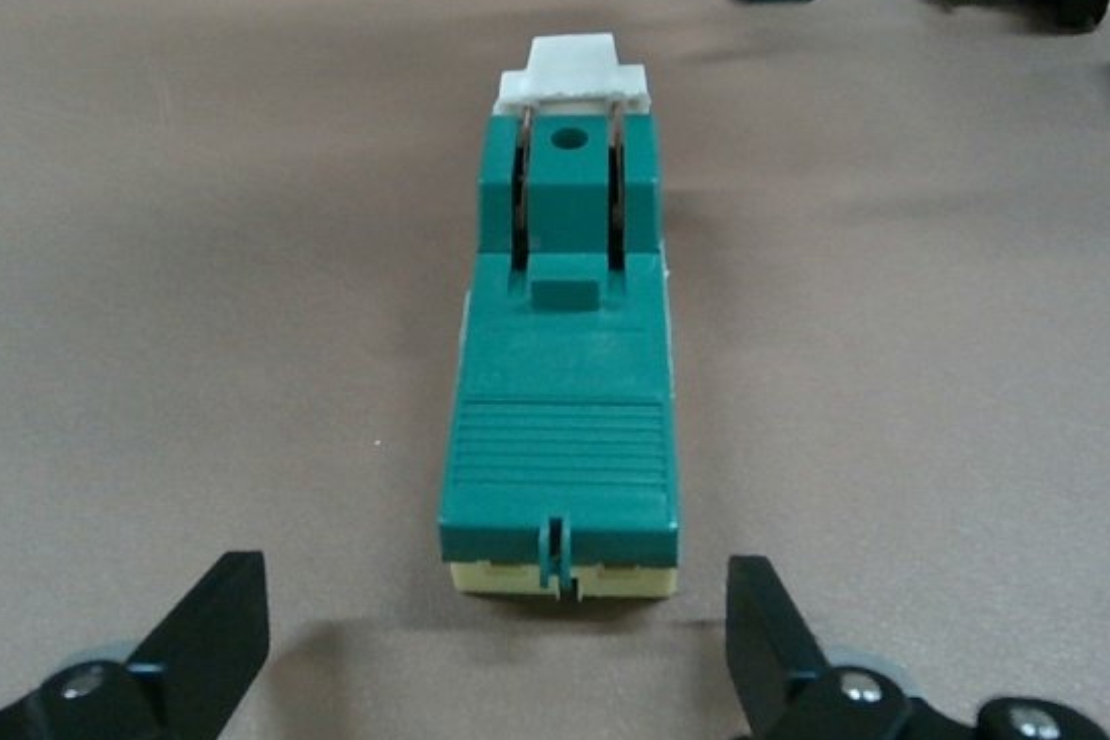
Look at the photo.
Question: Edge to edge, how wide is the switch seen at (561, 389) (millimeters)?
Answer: Maybe 44 millimeters.

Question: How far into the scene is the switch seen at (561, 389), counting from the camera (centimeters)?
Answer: About 15.3 centimeters.

